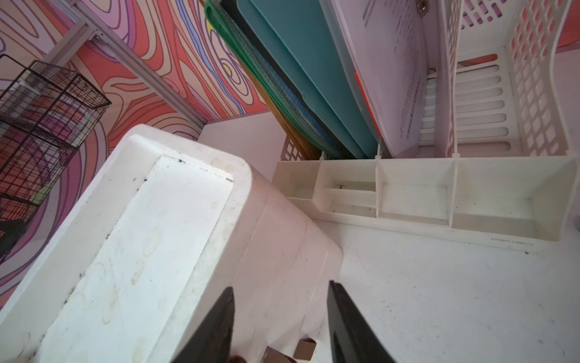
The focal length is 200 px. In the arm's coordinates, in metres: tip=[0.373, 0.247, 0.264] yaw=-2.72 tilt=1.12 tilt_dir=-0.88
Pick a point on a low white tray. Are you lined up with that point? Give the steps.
Low white tray: pixel (452, 188)
Going straight down, the gripper lands at: (368, 317)
Gap right in the picture ≈ 0.129 m
Gap up in the picture ≈ 0.113 m
Picture right, in the arm's axes = (cos(yaw), sin(yaw)) = (cos(-2.72), sin(-2.72)) = (-0.912, -0.409)
Picture up, in the arm's axes = (-sin(yaw), cos(yaw)) = (0.409, -0.912)
Move = gap right × picture right + gap up × picture up = 0.129 × (-0.912, -0.409) + 0.113 × (0.409, -0.912) = (-0.071, -0.156) m
Target = tip + move = (0.373, 0.247) + (-0.071, -0.156) = (0.302, 0.091) m
Length of the move = √((-0.071)² + (-0.156)²) = 0.171 m
Lined up (within 0.02 m)? 0.171 ≥ 0.02, so no
